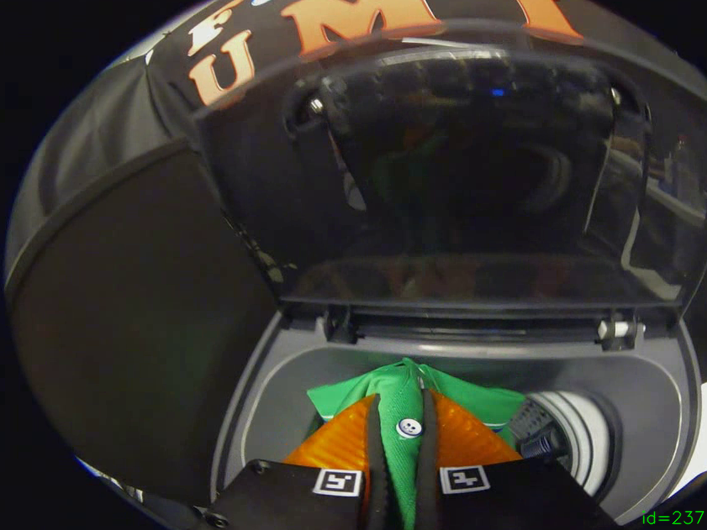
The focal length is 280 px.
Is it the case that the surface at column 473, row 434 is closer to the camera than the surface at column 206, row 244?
Yes.
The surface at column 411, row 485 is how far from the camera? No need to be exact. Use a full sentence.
The range from the camera to the surface at column 411, row 485 is 6 centimeters.
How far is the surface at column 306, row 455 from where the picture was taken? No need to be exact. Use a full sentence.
The surface at column 306, row 455 sits 8 centimeters from the camera.
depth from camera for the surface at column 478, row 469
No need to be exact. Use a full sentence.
The z-distance from the camera to the surface at column 478, row 469 is 5 centimeters.
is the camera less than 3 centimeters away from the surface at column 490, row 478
No.
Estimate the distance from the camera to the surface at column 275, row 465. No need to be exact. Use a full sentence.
The image puts the surface at column 275, row 465 at a depth of 6 centimeters.
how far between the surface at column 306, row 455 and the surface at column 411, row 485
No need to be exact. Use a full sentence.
The distance of the surface at column 306, row 455 from the surface at column 411, row 485 is about 4 centimeters.
